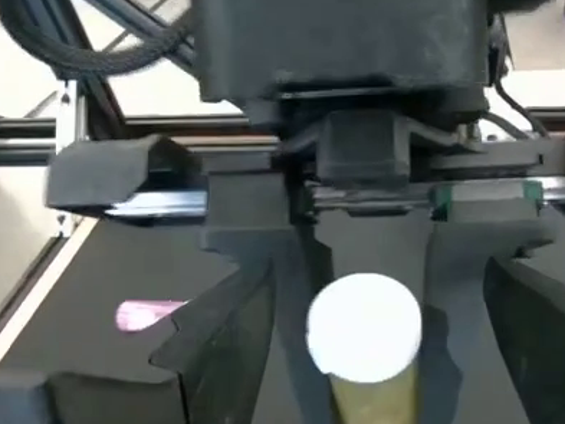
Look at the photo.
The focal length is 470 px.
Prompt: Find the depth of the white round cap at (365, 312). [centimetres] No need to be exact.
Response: 11

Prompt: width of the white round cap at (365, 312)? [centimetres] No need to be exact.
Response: 3

